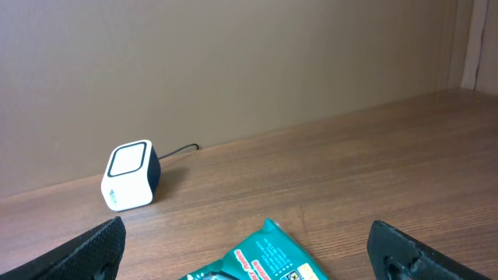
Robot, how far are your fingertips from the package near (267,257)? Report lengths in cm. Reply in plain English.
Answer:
approx 19.8 cm
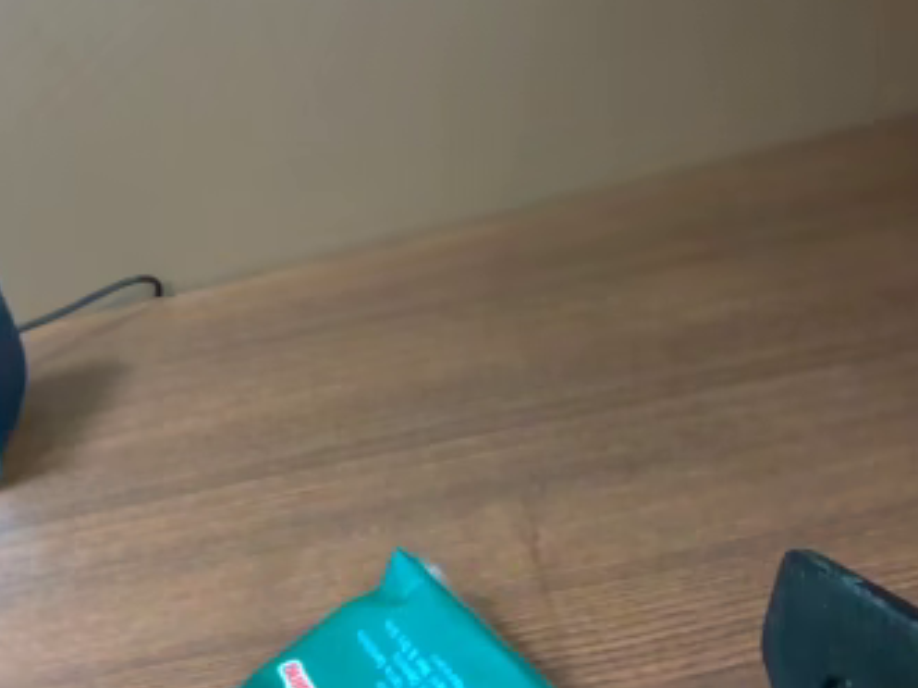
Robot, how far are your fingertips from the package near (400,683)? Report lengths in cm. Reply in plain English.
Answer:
approx 19.8 cm
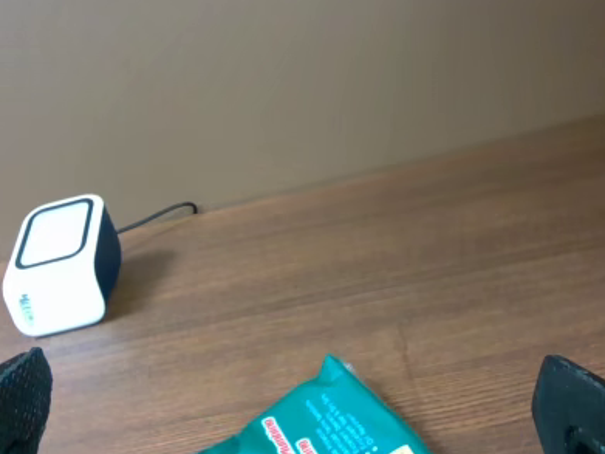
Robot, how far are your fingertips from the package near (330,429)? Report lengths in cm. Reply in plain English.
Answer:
approx 19.8 cm
